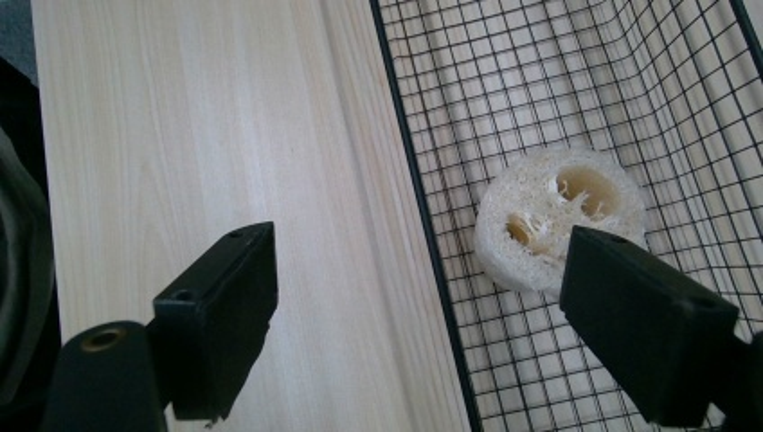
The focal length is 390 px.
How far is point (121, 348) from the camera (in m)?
0.058
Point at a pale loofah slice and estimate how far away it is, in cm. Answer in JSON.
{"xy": [549, 211], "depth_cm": 15.2}
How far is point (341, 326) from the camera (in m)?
0.232
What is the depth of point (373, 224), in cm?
23.9
